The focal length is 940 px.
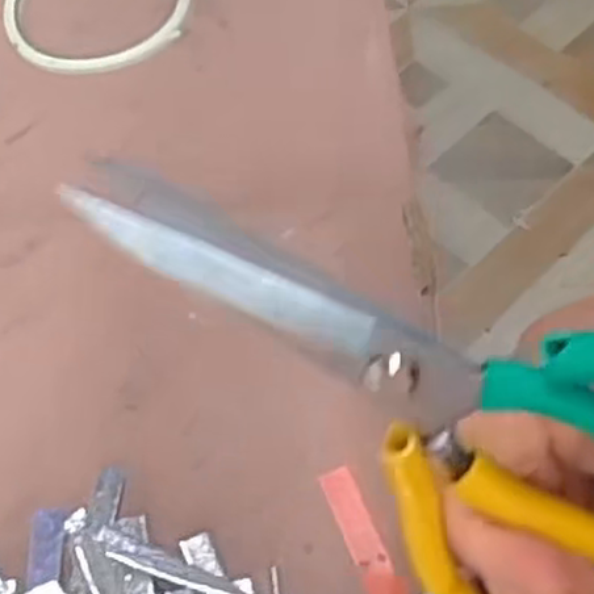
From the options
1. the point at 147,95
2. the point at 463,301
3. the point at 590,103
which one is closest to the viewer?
the point at 147,95

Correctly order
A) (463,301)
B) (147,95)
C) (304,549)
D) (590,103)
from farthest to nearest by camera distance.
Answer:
(590,103) → (463,301) → (147,95) → (304,549)

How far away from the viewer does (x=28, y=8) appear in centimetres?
44.1

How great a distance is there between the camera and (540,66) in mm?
1336

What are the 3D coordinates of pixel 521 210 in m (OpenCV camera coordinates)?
(0.286, -0.111, 1.215)

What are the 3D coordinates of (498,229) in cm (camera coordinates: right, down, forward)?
(25.5, -8.6, 120.2)

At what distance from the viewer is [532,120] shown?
4.264 feet

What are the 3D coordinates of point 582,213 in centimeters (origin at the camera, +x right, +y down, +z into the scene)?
(36.6, -10.8, 122.1)

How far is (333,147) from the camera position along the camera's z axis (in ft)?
1.32

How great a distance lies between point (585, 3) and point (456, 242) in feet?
1.57

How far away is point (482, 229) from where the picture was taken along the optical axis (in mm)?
1200

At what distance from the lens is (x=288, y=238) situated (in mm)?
345

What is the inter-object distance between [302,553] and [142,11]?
10.67 inches

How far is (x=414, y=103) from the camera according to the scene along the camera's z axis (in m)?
1.33

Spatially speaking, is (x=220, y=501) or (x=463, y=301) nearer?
(x=220, y=501)

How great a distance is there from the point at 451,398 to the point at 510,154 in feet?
3.63

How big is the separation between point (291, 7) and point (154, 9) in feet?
0.21

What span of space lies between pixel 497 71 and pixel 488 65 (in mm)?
16

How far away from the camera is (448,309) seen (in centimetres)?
115.7

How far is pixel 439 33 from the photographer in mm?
1373

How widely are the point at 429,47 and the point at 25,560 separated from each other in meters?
1.19

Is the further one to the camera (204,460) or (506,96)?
(506,96)

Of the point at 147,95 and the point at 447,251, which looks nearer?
the point at 147,95
